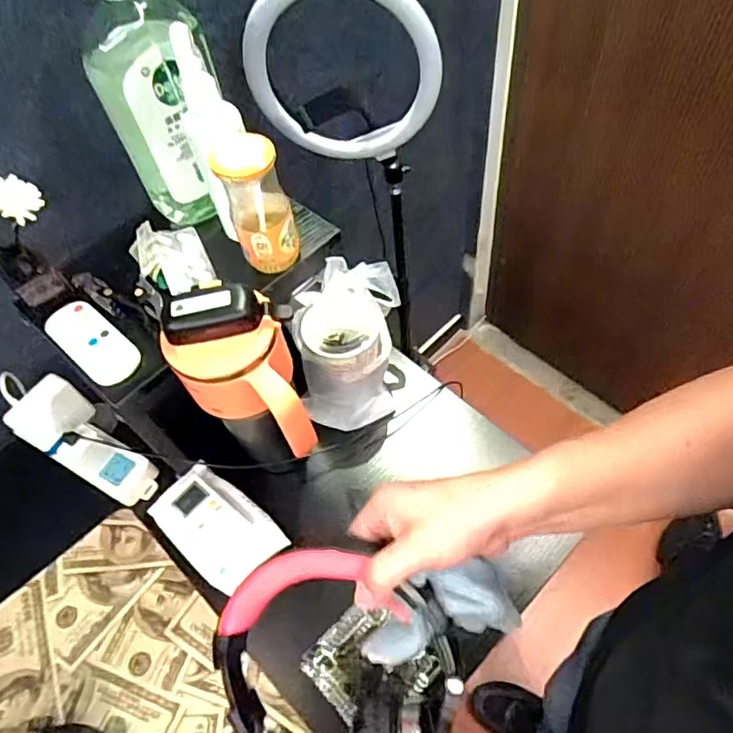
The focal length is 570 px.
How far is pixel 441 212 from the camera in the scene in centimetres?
140.2

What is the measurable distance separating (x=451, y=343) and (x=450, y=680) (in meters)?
1.506

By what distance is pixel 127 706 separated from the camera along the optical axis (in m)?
0.567

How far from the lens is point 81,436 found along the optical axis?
0.640 m

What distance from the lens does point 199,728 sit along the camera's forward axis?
0.548 meters

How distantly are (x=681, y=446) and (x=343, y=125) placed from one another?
2.037ft

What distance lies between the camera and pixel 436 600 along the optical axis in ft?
1.241

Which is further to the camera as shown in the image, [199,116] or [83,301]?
[83,301]

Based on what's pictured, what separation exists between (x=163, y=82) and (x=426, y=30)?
1.067 feet

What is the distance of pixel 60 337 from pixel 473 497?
44.6 centimetres

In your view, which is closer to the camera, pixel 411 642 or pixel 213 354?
pixel 411 642

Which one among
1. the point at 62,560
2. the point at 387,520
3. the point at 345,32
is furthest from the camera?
the point at 345,32

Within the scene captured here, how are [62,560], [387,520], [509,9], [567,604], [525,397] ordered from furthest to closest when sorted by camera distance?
[525,397] → [567,604] → [509,9] → [62,560] → [387,520]

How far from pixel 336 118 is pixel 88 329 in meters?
0.423

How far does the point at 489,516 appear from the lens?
353mm

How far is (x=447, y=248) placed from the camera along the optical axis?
1.531 m

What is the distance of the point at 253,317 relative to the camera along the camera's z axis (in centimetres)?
48.5

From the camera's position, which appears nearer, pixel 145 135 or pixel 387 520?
pixel 387 520

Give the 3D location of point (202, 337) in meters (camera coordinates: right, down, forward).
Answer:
(-0.135, -0.024, 0.484)

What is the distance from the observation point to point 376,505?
1.282 feet

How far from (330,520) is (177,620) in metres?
0.189

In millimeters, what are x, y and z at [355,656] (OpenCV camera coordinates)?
(-11, 294, 567)

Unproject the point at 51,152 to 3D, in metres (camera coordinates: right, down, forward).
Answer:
(-0.350, -0.238, 0.670)
